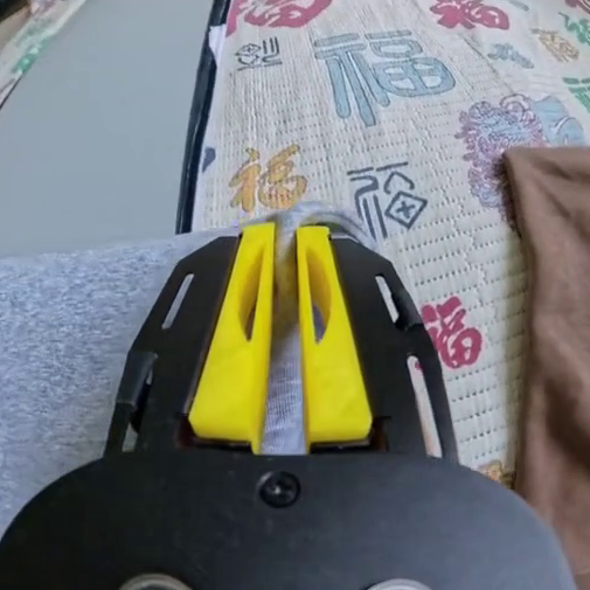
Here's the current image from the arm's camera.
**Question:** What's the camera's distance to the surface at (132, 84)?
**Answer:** 34.5 centimetres.

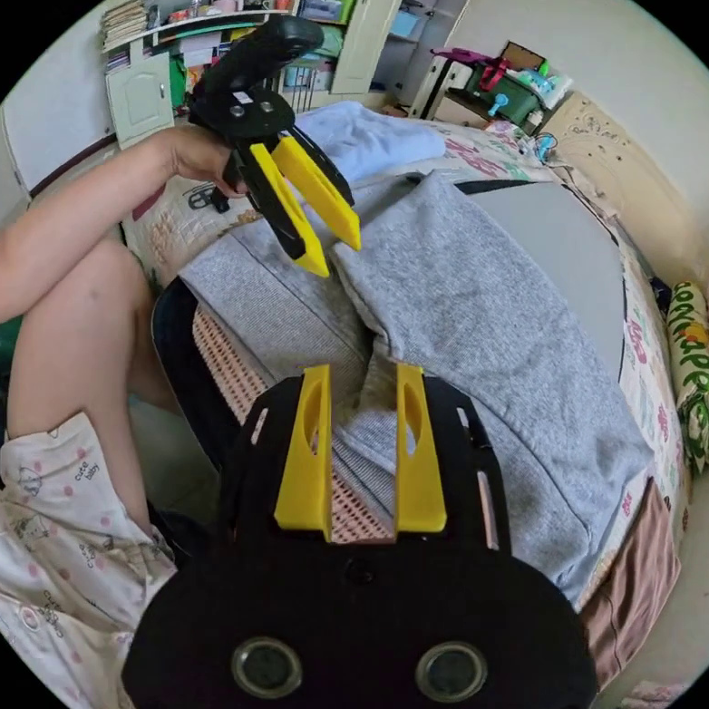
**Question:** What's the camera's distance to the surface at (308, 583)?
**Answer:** 3.9 centimetres.

